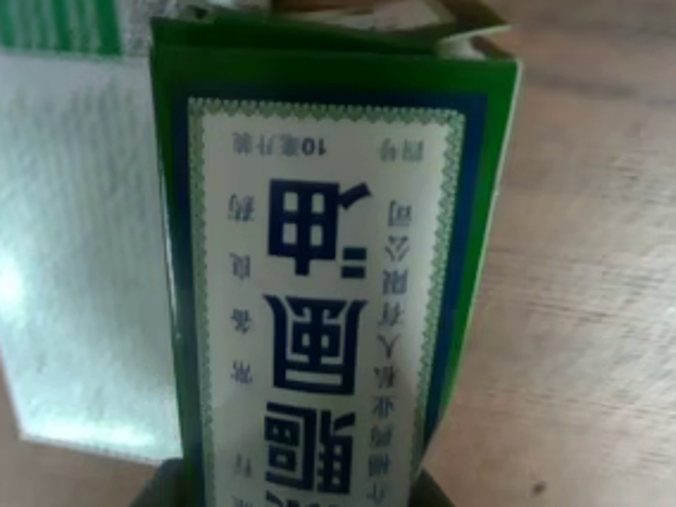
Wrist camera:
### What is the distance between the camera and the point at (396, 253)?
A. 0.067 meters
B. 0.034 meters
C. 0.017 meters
A

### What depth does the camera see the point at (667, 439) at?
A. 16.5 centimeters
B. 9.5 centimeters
A

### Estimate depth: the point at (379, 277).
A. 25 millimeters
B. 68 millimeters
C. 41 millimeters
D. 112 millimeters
B

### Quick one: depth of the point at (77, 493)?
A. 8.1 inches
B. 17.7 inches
A

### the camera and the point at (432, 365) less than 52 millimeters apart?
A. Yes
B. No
B

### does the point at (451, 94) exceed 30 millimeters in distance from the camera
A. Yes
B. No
A

